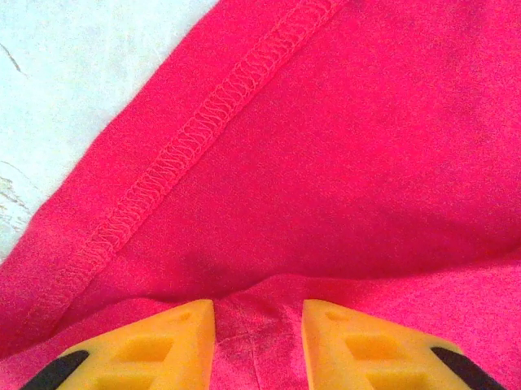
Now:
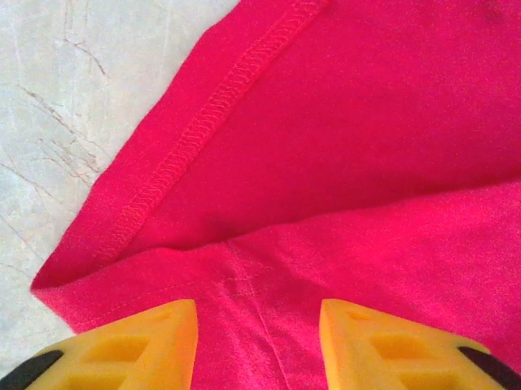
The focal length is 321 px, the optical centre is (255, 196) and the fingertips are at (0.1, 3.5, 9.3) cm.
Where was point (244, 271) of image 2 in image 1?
[246, 326]
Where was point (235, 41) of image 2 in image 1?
[231, 39]
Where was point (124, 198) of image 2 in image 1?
[78, 234]
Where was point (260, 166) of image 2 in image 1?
[257, 199]
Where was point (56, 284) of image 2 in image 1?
out of view
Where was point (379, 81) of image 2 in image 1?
[405, 102]
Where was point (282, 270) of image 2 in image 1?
[288, 326]
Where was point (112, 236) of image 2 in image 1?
[62, 280]
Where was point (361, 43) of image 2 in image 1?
[390, 51]
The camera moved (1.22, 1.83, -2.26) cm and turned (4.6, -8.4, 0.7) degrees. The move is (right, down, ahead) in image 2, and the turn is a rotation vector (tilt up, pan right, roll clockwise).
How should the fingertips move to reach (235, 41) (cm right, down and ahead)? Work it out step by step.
Same point in image 1: (231, 39)
Lens distortion: small
With the camera's turn undone = (231, 39) rotated by (-4.6, 8.4, -0.7) degrees = (276, 70)
Parallax in x = 276 - 235 = 41 px
Pixels from centre = 276 - 255 = 21 px
Depth = (focal length * move right - pixels from centre * move ahead) / parallax = (321 * 1.22 - 21 * (-2.26)) / 41 = (391.62 - (-47.46)) / 41 = 439.08 / 41 = 10.7 cm
Right of the camera = (x - centre x) * depth / focal length = (235 - 255) * 10.7 / 321 = -0.7 cm
Down from the camera = (y - centre y) * depth / focal length = (41 - 196) * 10.7 / 321 = -5.2 cm
Offset = (right, down, depth) - fingertips = (-0.7, -5.2, 10.7) - (0.1, 3.5, 9.3) = (-0.8, -8.7, 1.4) cm
Between the fingers? no
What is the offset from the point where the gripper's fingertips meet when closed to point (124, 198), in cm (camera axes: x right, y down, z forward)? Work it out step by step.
Same point in image 1: (78, 234)
Lens distortion: small
With the camera's turn undone = (78, 234) rotated by (-4.6, 8.4, -0.7) degrees = (134, 259)
Parallax in y = 259 - 198 = 61 px
Pixels from centre = 259 - 196 = 63 px
Depth = (focal length * move down - pixels from centre * move ahead) / parallax = (321 * 1.83 - 63 * (-2.26)) / 61 = (587.43 - (-142.38)) / 61 = 729.81 / 61 = 12.0 cm
Right of the camera = (x - centre x) * depth / focal length = (124 - 255) * 12.0 / 321 = -4.9 cm
Down from the camera = (y - centre y) * depth / focal length = (198 - 196) * 12.0 / 321 = 0.1 cm
Offset = (right, down, depth) - fingertips = (-4.9, 0.1, 12.0) - (0.1, 3.5, 9.3) = (-5.0, -3.4, 2.7) cm
Between the fingers? no
